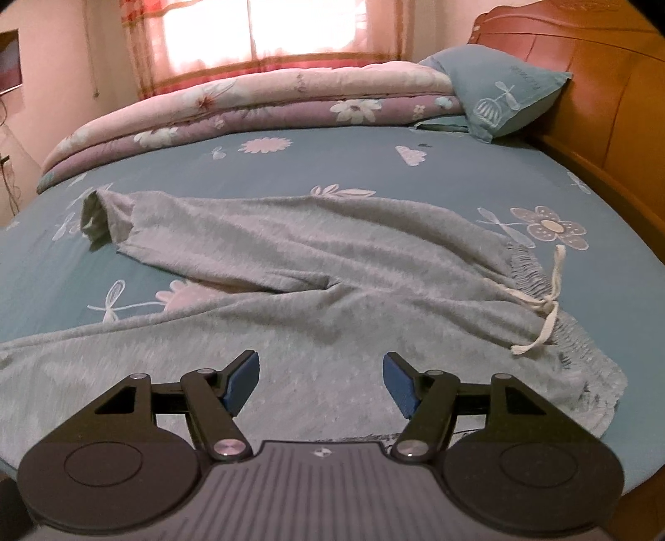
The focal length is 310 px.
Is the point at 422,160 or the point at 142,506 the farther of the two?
the point at 422,160

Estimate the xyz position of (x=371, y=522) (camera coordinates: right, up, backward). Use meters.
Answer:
(0.007, -0.036, -0.038)

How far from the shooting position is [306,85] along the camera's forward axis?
32.86 inches

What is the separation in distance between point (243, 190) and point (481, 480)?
598mm

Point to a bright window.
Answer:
[266, 29]

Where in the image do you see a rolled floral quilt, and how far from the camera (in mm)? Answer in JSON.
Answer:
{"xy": [258, 108], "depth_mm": 879}

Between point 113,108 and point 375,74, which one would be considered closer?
point 375,74

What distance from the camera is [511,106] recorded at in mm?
683

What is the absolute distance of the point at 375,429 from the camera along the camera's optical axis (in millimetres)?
231

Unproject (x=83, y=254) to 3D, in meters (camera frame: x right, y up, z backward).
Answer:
(-0.450, 0.060, -0.448)

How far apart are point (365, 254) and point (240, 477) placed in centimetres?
33.5

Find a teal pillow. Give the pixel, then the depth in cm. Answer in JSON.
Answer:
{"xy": [498, 96], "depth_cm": 69.8}

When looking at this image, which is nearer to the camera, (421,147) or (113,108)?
(421,147)

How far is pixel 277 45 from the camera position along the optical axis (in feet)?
5.708

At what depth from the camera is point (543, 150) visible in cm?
74.1

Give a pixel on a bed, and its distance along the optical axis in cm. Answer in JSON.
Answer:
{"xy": [374, 175], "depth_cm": 58.6}

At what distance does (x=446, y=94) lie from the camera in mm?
846

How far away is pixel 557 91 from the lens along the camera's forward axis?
59.2cm

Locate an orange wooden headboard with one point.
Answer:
(589, 83)

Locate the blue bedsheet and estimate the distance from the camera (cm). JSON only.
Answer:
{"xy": [332, 166], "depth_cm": 63.1}

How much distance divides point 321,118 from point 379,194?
531 mm

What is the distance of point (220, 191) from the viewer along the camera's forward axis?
1.872ft

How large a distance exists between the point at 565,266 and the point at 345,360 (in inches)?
14.25
